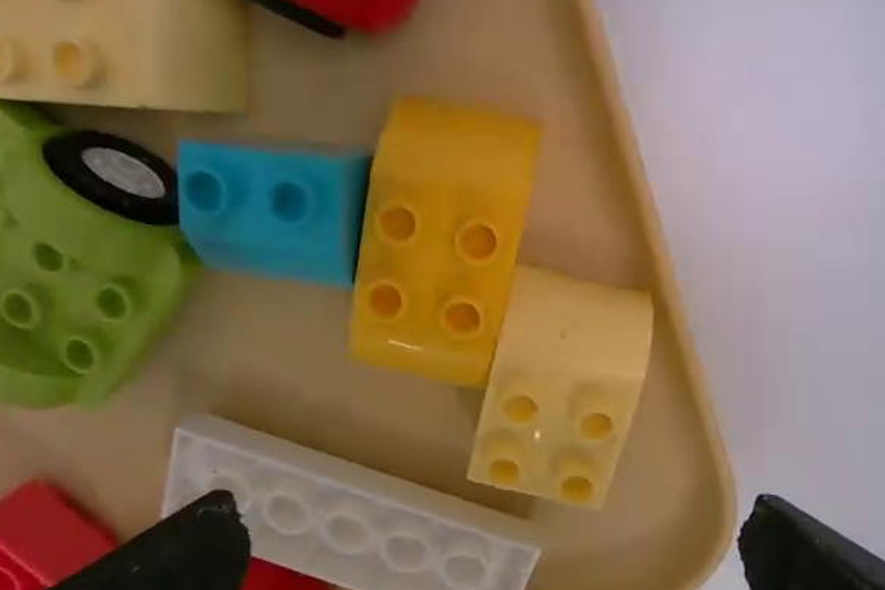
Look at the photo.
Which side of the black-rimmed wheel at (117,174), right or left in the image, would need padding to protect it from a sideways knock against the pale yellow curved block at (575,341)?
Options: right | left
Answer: right
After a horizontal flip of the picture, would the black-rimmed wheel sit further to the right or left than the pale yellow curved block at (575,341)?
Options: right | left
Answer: right
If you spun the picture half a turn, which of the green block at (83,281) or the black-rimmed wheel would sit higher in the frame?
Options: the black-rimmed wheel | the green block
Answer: the green block
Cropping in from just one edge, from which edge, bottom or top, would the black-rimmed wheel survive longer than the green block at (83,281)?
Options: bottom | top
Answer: bottom
